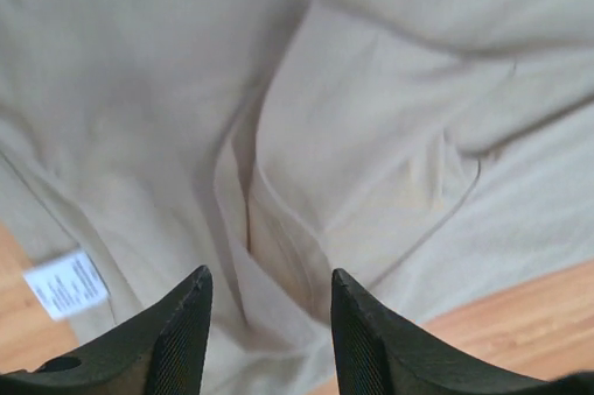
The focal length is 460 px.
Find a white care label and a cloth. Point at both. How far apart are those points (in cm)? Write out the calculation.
White care label: pixel (68, 286), depth ~ 22.4 cm
Cloth: pixel (404, 112), depth ~ 20.9 cm
Gap in the image plane ~ 18.1 cm
Depth gap = 22.4 - 20.9 = 1.5 cm
Total distance = sqrt(gap in the image plane**2 + depth gap**2) = sqrt(18.1**2 + 1.5**2) = 18.2 cm
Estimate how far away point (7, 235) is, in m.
0.216
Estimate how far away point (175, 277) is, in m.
0.235
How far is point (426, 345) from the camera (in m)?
0.087
